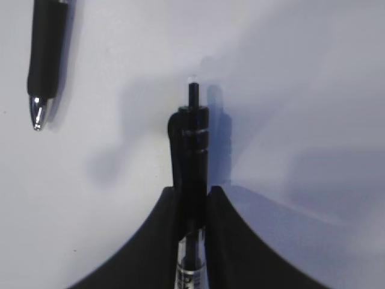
The spot at 340,116 and the pen @ 191,151: distance?
It comes to 6.1 centimetres.
So how far is the spot at 124,211 from the spot at 113,200?
The distance is about 0.8 centimetres.
What's the camera's distance to the pen @ 191,151?
10.5 centimetres or so.
So how far away from us is the spot at 329,269 in this picture?
Its depth is about 13.6 centimetres.
Tell me the distance from the viewpoint to the spot at 340,116.
Approximately 11.6 centimetres.
